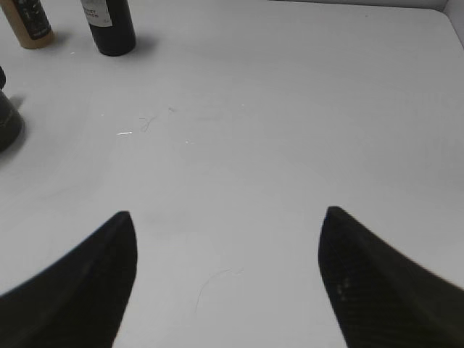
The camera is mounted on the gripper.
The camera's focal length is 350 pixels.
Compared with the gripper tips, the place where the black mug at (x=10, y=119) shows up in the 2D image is higher.
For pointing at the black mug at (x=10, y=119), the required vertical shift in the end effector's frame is down.
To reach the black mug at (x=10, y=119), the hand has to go left.
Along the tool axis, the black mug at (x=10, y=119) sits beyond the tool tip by 12 inches.
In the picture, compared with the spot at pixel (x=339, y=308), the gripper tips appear higher.
